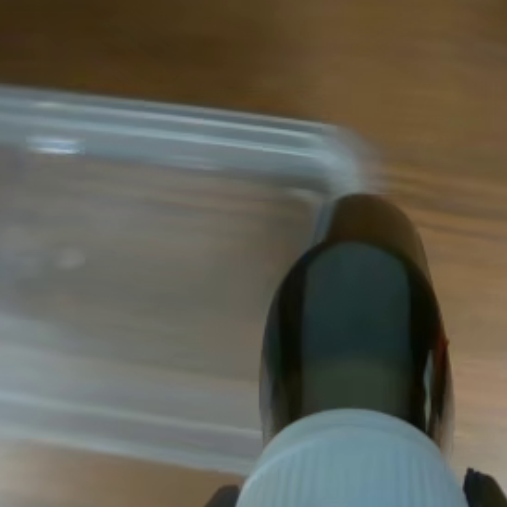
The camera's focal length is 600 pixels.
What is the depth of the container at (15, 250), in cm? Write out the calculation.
Physical size ≈ 19.4 cm
Edge pixels: (10, 431), (51, 93)
Apparent size = sqrt((51 - 10)^2 + (431 - 93)^2) = 340 px
Distance = focal length * physical size / apparent size = 600 * 19.4 / 340 = 34.2 cm
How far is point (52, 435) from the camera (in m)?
0.34
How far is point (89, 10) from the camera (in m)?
0.32
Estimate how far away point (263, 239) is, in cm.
32.1
